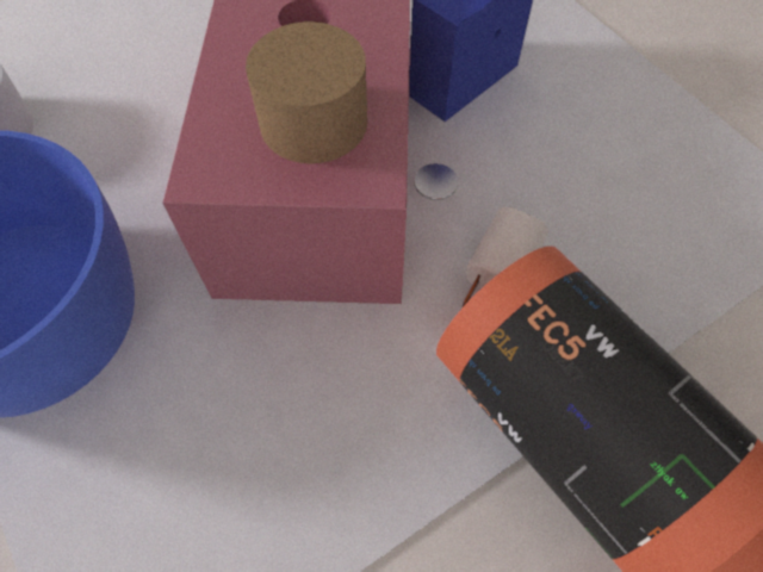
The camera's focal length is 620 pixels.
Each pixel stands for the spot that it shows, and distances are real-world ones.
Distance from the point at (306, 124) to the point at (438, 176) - 5.0 in
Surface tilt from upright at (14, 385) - 5 deg
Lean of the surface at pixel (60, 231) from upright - 88 deg
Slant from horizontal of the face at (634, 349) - 20 deg
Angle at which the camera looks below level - 61 deg
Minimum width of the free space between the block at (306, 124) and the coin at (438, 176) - 0.2 in
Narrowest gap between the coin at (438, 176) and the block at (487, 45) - 1.3 in
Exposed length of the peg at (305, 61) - 1.2 in
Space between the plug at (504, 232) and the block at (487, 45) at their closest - 3.0 in
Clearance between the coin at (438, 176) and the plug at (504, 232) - 1.2 in
